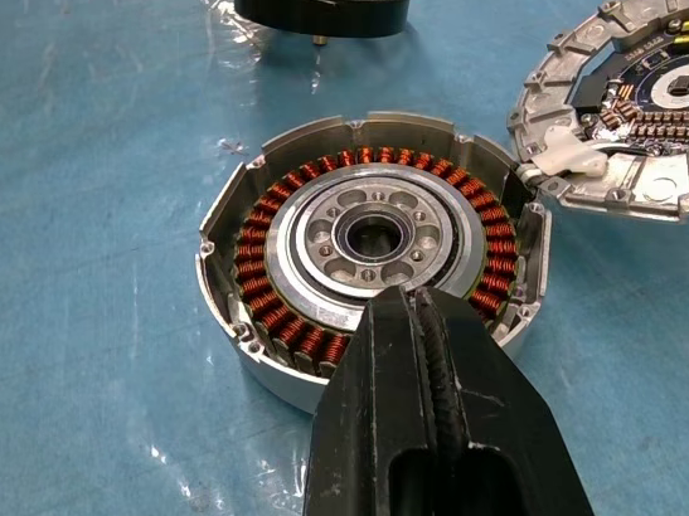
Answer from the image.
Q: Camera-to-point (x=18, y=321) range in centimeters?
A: about 17.2 centimeters
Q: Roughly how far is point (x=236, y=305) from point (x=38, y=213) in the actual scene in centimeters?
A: about 11.6 centimeters
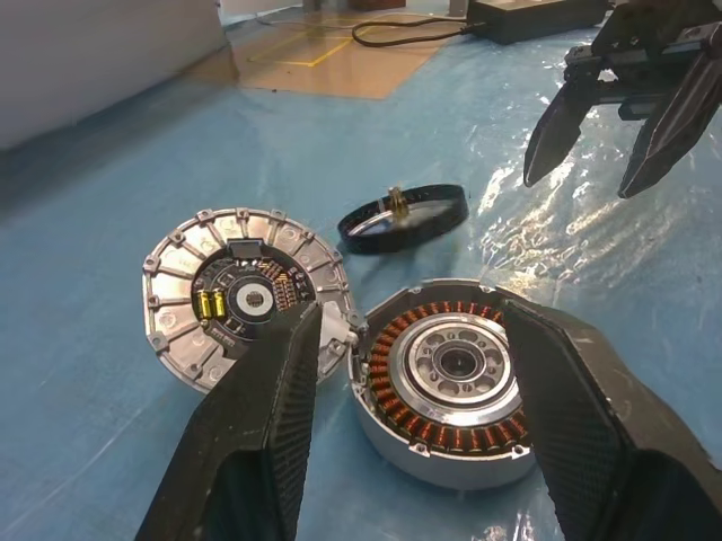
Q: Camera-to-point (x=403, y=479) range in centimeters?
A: about 18.8 centimeters
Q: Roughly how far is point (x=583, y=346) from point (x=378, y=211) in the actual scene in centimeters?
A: about 23.1 centimeters
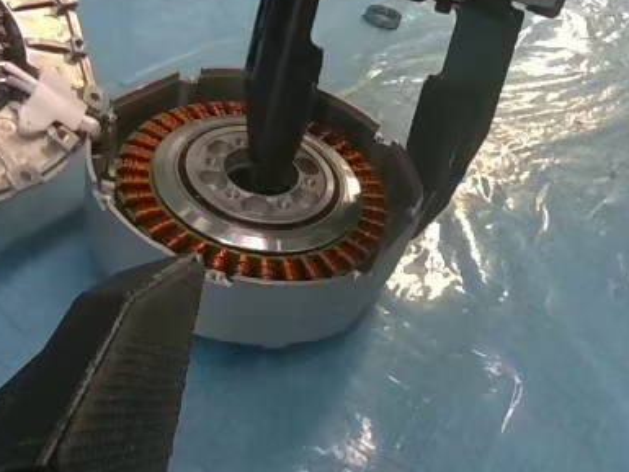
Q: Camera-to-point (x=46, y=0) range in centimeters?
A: about 18.4 centimeters
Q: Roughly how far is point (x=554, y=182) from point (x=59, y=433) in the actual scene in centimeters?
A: about 26.8 centimeters
